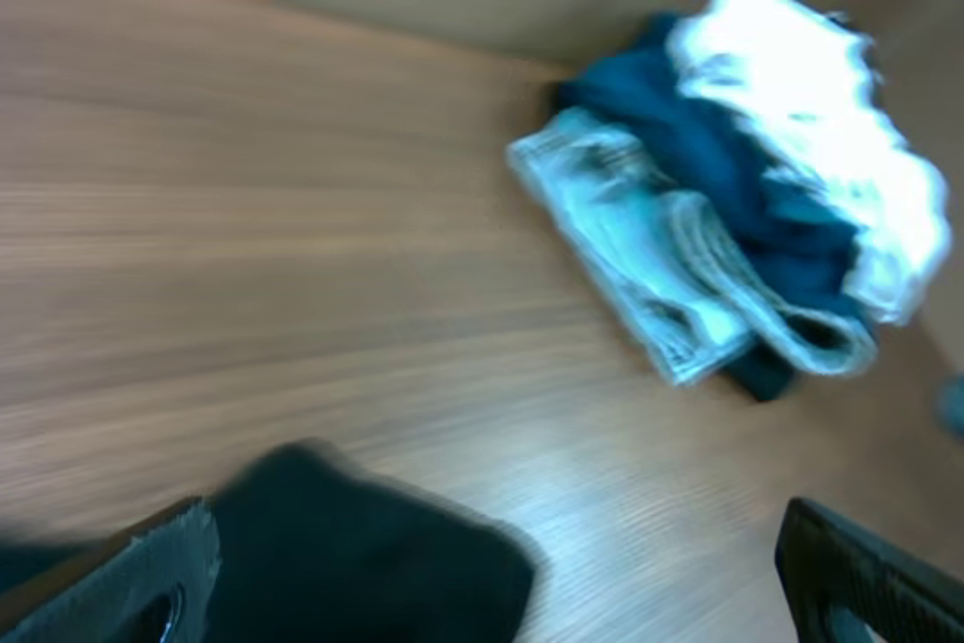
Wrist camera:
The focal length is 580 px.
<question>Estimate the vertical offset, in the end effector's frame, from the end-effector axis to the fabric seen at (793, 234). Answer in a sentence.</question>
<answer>The TCP, moving up or down in the end effector's frame to center on the fabric seen at (793, 234), needs to go 35mm down.</answer>
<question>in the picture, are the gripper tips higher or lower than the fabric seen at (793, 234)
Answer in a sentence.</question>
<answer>In the picture, the gripper tips appear lower than the fabric seen at (793, 234).</answer>
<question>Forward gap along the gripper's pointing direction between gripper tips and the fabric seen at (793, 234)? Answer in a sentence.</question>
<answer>Ignoring sideways offset, the fabric seen at (793, 234) is ahead of the fingertips along the approach axis by 272mm.</answer>
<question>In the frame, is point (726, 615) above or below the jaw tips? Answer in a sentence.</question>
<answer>Point (726, 615) appears below the jaw tips in the frame.</answer>
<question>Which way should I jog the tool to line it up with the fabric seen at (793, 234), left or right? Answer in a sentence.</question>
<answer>For alignment with the fabric seen at (793, 234), the direction of travel is right.</answer>
